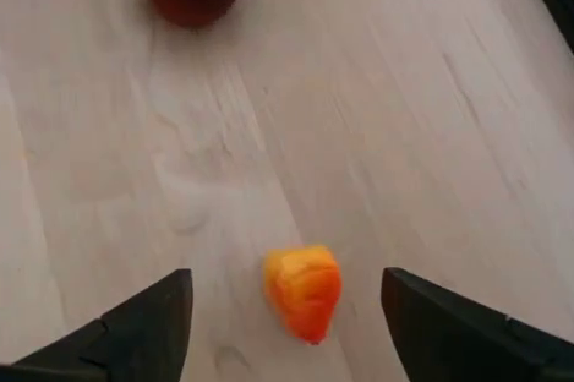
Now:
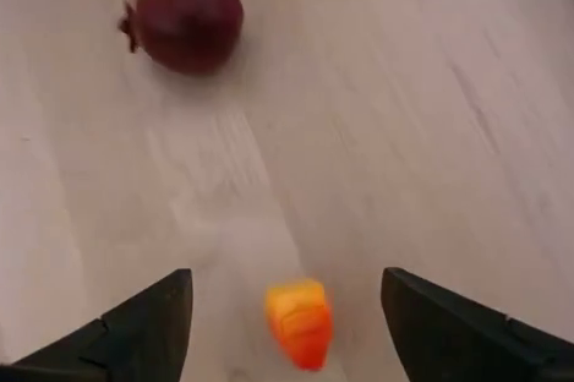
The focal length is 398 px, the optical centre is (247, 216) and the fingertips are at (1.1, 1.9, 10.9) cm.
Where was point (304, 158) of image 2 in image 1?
[301, 125]
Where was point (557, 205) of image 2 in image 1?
[535, 187]
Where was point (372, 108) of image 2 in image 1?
[369, 82]
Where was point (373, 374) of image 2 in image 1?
[373, 349]
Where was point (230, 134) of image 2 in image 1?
[224, 94]
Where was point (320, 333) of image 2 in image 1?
[329, 296]
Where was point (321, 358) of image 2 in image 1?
[324, 327]
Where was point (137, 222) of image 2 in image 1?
[113, 180]
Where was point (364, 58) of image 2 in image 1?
[360, 33]
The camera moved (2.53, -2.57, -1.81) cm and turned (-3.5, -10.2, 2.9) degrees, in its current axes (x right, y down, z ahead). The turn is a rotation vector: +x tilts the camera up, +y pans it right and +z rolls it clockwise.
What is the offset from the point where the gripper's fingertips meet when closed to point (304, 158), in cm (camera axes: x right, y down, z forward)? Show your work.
In image 1: (301, 125)
Lens distortion: small
With the camera's turn undone = (301, 125) rotated by (3.5, 10.2, -2.9) degrees = (372, 90)
Shift in x = 372 - 304 = 68 px
Pixels from centre = 372 - 247 = 125 px
Depth = (focal length * move right - pixels from centre * move ahead) / shift = (398 * 2.53 - 125 * (-1.81)) / 68 = (1006.94 - (-226.25)) / 68 = 1233.19 / 68 = 18.1 cm
Right of the camera = (x - centre x) * depth / focal length = (304 - 247) * 18.1 / 398 = 2.6 cm
Down from the camera = (y - centre y) * depth / focal length = (158 - 216) * 18.1 / 398 = -2.6 cm
Offset = (right, down, depth) - fingertips = (2.6, -2.6, 18.1) - (1.1, 1.9, 10.9) = (1.5, -4.5, 7.2) cm
Between the fingers? no
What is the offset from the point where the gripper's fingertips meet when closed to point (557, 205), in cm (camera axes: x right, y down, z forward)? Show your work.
In image 1: (535, 187)
Lens distortion: small
With the camera's turn undone = (535, 187) rotated by (3.5, 10.2, -2.9) degrees = (661, 136)
Shift in x = 661 - 557 = 104 px
Pixels from centre = 661 - 247 = 414 px
Depth = (focal length * move right - pixels from centre * move ahead) / shift = (398 * 2.53 - 414 * (-1.81)) / 104 = (1006.94 - (-749.34)) / 104 = 1756.28 / 104 = 16.9 cm
Right of the camera = (x - centre x) * depth / focal length = (557 - 247) * 16.9 / 398 = 13.2 cm
Down from the camera = (y - centre y) * depth / focal length = (205 - 216) * 16.9 / 398 = -0.5 cm
Offset = (right, down, depth) - fingertips = (13.2, -0.5, 16.9) - (1.1, 1.9, 10.9) = (12.1, -2.4, 6.0) cm
Between the fingers? no
